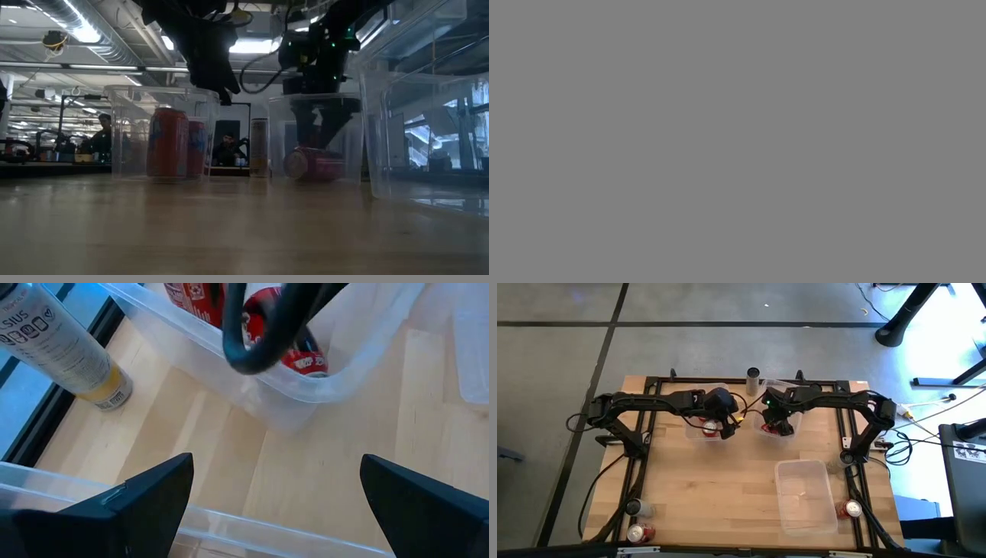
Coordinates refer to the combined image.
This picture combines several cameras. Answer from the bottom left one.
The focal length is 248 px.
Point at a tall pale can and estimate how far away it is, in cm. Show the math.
Pixel: (57, 344)
Endpoints: (39, 370), (79, 323)
Size in pixels = sqrt((79 - 39)^2 + (370 - 323)^2) = 62 px
True size: about 5.4 cm
Depth = focal length * true size / size in pixels = 248 * 5.4 / 62 = 21.6 cm
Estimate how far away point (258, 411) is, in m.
0.273
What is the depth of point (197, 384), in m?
0.306
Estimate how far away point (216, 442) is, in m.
0.279
